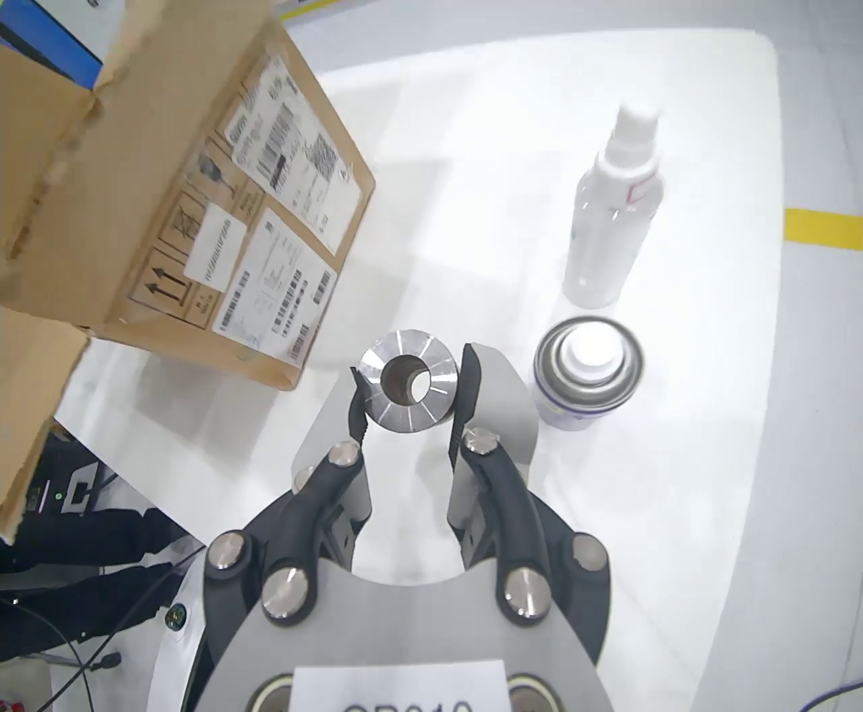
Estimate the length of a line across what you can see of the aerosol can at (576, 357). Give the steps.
True span: about 4.3 cm
Edge pixels: (556, 325), (610, 412)
Span in pixels = sqrt((610 - 556)^2 + (412 - 325)^2) = 102 px
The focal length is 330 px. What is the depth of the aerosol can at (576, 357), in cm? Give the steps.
Depth = focal length * true span / span in pixels = 330 * 4.3 / 102 = 13.9 cm
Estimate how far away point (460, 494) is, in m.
0.09
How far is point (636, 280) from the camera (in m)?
0.23
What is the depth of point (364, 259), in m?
0.32
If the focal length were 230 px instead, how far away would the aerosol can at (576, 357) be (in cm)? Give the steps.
Depth = focal length * true span / span in pixels = 230 * 4.3 / 102 = 9.7 cm
